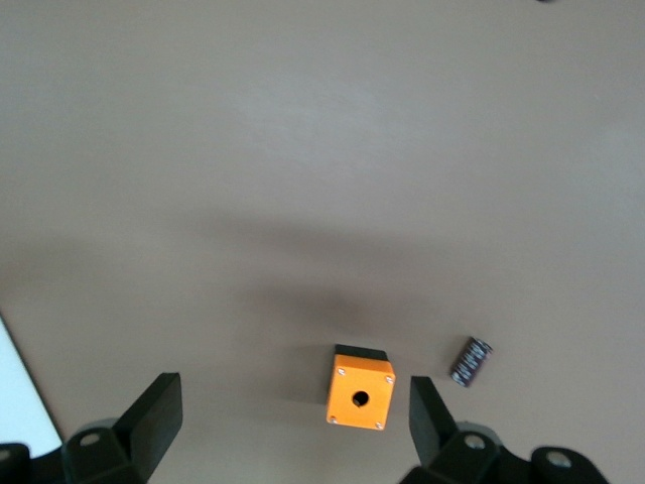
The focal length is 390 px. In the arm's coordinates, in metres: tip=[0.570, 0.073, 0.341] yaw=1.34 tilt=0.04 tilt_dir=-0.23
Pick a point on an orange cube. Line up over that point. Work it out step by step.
Orange cube: at (360, 387)
Going straight down, the gripper lands at: (313, 248)
Error right in the image ≈ 0.053 m
Error up in the image ≈ -0.162 m
Image right, in the arm's axes = (cos(yaw), sin(yaw)) = (cos(1.34), sin(1.34)) = (0.229, 0.973)
Image up, in the arm's axes = (-sin(yaw), cos(yaw)) = (-0.973, 0.229)
Move = error right × image right + error up × image up = 0.053 × (0.229, 0.973) + (-0.162) × (-0.973, 0.229) = (0.170, 0.014) m
Target = tip + move = (0.570, 0.073) + (0.170, 0.014) = (0.740, 0.087) m
Length of the move = √(0.170² + 0.014²) = 0.171 m
Lined up already (within 0.02 m)? 0.171 ≥ 0.02, so no
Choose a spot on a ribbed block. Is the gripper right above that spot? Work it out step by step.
Ribbed block: at (471, 361)
Going straight down, the gripper lands at: (313, 248)
Error right in the image ≈ 0.204 m
Error up in the image ≈ -0.150 m
Image right, in the arm's axes = (cos(yaw), sin(yaw)) = (cos(1.34), sin(1.34)) = (0.229, 0.973)
Image up, in the arm's axes = (-sin(yaw), cos(yaw)) = (-0.973, 0.229)
Move = error right × image right + error up × image up = 0.204 × (0.229, 0.973) + (-0.150) × (-0.973, 0.229) = (0.193, 0.164) m
Target = tip + move = (0.570, 0.073) + (0.193, 0.164) = (0.763, 0.237) m
Length of the move = √(0.193² + 0.164²) = 0.253 m
Lined up (within 0.02 m)? 0.253 ≥ 0.02, so no
